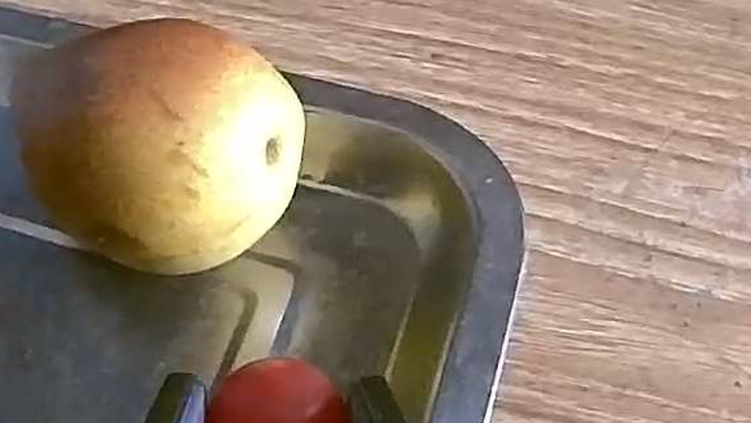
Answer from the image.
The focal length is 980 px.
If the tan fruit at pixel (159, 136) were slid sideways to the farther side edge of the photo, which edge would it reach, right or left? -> right
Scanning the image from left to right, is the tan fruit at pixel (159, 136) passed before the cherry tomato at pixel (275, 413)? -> yes
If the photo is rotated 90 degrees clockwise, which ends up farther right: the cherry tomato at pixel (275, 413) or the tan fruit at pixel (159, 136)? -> the tan fruit
